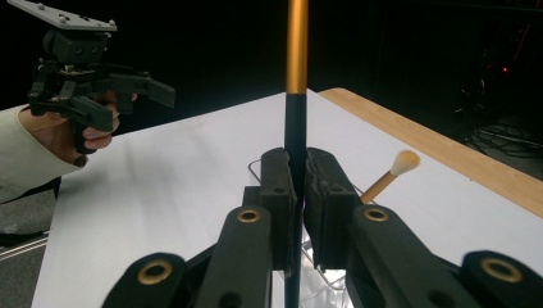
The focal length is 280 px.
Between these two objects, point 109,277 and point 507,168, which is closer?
point 109,277

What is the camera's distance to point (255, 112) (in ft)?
1.879

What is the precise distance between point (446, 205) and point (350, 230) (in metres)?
0.323

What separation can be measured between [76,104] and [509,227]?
1.498 ft

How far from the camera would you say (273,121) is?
1.760 feet

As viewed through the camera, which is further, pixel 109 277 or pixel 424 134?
pixel 424 134

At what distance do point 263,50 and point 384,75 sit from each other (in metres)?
0.944

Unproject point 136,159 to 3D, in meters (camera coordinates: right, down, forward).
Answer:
(-0.218, 0.010, 0.450)

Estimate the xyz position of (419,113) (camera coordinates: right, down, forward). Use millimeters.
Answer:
(874, -237, 1632)

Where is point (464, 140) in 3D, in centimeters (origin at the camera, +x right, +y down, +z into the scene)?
(117.6, -8.1, 168.2)

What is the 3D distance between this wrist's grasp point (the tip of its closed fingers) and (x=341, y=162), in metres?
0.316

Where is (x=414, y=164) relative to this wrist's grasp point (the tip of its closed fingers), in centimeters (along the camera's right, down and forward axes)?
(7.7, 0.0, 5.4)

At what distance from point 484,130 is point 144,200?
2.097m

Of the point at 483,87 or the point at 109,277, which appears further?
the point at 483,87

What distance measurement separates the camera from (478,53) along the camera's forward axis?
4.997 ft

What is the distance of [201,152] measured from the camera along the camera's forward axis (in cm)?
45.8

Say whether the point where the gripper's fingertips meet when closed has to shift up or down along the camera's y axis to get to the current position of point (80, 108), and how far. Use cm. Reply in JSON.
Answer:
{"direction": "up", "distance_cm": 4.9}

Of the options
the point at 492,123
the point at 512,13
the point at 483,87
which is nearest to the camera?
the point at 512,13

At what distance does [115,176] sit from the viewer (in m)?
0.417

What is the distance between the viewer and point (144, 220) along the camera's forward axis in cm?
33.9

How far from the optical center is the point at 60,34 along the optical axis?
0.932 ft

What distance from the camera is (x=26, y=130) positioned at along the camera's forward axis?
30.2 centimetres

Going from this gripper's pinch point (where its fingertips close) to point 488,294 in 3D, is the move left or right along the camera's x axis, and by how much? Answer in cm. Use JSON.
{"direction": "right", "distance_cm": 2.8}

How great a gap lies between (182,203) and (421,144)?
1.284 feet

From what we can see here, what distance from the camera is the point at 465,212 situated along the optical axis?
0.318 meters

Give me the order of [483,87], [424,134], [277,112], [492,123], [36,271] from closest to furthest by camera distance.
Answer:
[424,134]
[277,112]
[36,271]
[483,87]
[492,123]

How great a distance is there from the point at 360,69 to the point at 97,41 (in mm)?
1394
